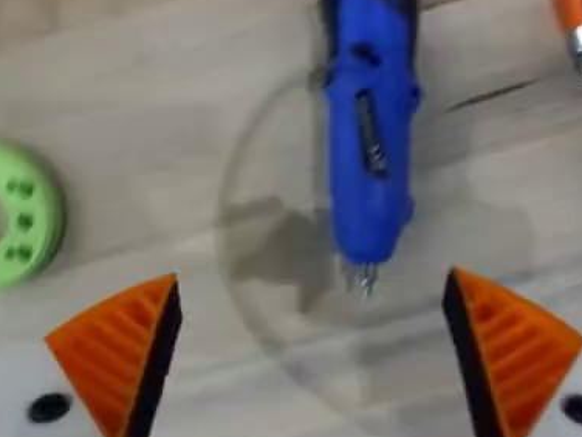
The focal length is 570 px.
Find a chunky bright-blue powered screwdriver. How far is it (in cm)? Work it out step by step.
Position in the image: (370, 14)
Opposite edges: (329, 142), (408, 141)
Span in pixels = √((408 − 329)² + (142 − 141)²) = 79 px
Real span ≈ 4.4 cm
Distance = focal length × real span / span in pixels = 570 × 4.4 / 79 = 31.7 cm
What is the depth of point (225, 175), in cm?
35.6
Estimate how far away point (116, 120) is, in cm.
35.1
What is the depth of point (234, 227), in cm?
36.1
